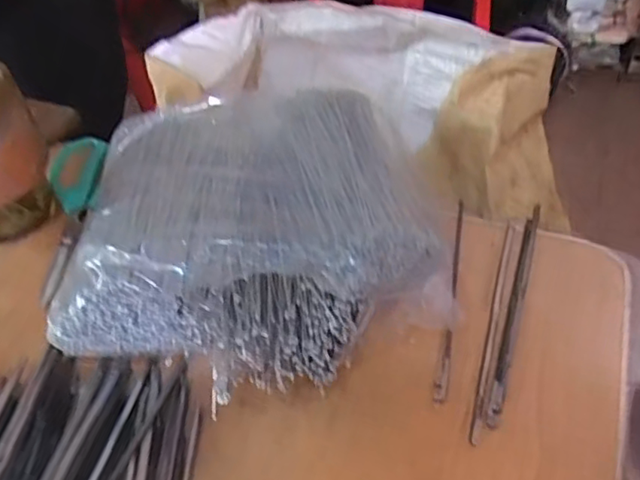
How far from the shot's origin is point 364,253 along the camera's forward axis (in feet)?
1.052

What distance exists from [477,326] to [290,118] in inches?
7.57

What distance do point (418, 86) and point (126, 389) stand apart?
35.5 cm

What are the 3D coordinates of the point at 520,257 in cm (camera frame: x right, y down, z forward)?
(13.5, 1.3, 39.6)

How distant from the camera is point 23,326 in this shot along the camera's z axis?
1.198 ft

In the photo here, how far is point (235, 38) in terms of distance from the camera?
1.787 ft

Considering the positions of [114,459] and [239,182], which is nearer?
[114,459]

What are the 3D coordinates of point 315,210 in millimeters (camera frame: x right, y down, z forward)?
(-3, -17, 347)

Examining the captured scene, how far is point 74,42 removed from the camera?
913 millimetres

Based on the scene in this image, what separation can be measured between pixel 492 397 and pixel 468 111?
22.8cm

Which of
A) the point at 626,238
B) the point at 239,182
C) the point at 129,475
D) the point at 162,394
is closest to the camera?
the point at 129,475

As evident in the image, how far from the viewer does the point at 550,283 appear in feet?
1.248

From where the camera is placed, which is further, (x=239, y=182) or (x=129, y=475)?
(x=239, y=182)

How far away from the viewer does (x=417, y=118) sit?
532mm

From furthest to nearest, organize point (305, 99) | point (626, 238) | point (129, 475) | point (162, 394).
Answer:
point (626, 238) → point (305, 99) → point (162, 394) → point (129, 475)

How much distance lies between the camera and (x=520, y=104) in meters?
0.445

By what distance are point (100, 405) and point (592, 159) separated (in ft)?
4.749

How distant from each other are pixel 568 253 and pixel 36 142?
0.371 m

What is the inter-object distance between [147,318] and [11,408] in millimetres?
92

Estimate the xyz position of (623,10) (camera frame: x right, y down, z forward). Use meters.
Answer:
(0.884, -0.663, 1.779)

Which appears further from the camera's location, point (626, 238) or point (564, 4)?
point (564, 4)

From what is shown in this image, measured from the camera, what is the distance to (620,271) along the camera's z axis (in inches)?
15.10

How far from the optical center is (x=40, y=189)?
43.0 centimetres
